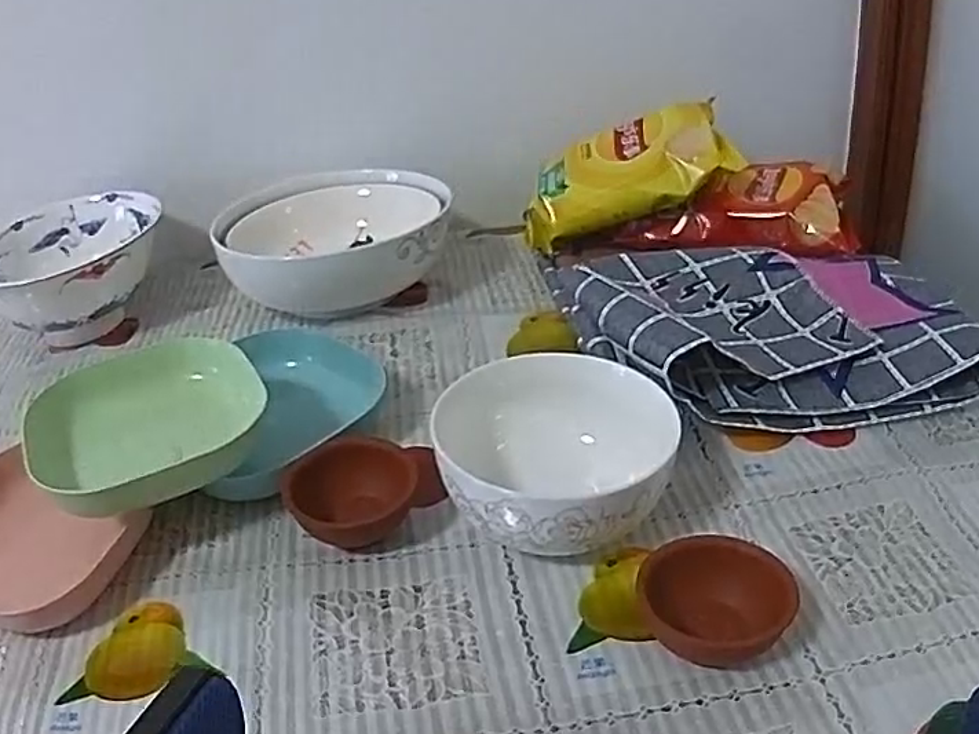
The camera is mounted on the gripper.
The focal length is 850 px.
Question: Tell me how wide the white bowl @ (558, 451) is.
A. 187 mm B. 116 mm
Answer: B

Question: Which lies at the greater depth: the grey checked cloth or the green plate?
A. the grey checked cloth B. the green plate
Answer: A

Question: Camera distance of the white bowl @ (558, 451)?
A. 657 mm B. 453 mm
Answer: B

